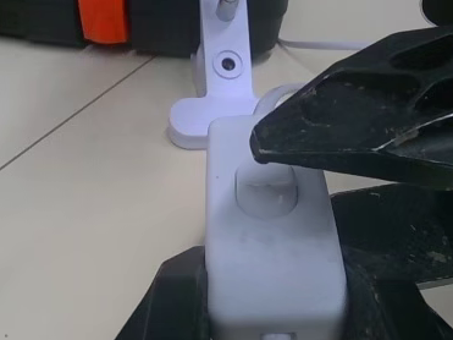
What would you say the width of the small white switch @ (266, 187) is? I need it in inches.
approximately 0.4 inches
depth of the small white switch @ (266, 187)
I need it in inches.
approximately 3.4 inches
